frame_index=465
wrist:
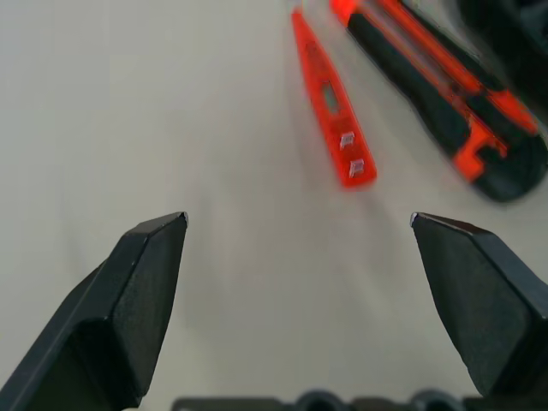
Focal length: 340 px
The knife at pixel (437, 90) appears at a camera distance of 6.4 inches.
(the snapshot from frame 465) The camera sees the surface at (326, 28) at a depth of 7.4 inches.
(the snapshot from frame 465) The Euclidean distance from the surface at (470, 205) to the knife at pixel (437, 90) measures 2.3 inches.
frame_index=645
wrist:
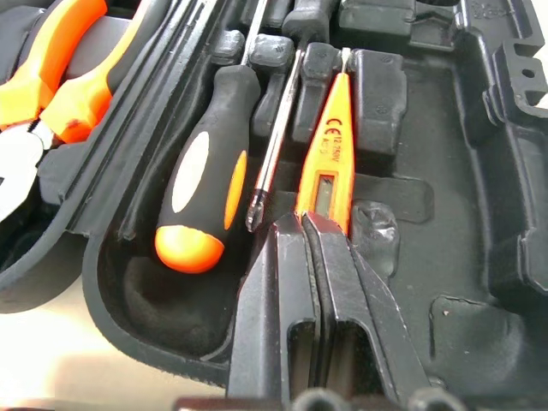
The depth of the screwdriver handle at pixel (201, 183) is 4.3 inches.
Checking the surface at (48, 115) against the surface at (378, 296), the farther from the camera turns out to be the surface at (48, 115).
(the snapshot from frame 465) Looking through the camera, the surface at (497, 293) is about 2.6 inches away.
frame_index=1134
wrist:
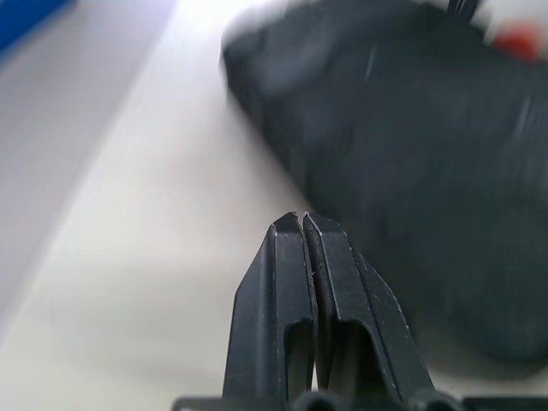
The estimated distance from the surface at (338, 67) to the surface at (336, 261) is 6.7 inches.
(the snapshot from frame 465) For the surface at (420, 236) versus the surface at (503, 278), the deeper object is the surface at (420, 236).
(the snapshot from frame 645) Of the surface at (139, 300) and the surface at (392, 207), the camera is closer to the surface at (139, 300).
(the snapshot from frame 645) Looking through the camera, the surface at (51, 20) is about 5.8 inches away.
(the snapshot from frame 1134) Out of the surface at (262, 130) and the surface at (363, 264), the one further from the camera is the surface at (262, 130).
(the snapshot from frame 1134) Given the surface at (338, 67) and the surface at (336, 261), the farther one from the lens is the surface at (338, 67).
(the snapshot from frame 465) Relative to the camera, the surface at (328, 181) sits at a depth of 6.5 inches.
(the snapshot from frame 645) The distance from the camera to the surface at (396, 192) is 5.2 inches.
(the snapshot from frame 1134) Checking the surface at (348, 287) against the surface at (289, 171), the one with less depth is the surface at (348, 287).
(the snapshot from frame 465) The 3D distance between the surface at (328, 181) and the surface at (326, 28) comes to 3.5 inches.
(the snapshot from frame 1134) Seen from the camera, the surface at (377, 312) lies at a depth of 2.4 inches.
